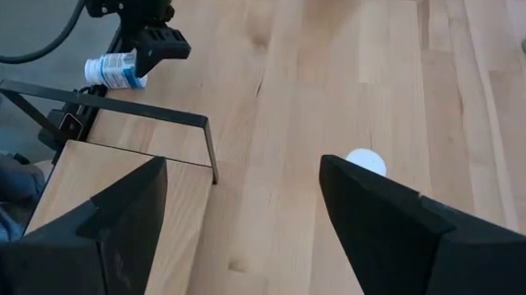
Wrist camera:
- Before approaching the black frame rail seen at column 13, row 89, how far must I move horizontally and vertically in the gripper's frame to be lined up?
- left: 8 inches / down: 1 inch
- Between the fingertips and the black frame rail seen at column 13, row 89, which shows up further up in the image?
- the black frame rail seen at column 13, row 89
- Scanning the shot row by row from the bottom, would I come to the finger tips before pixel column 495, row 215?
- no
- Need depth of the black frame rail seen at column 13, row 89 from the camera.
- 11 inches
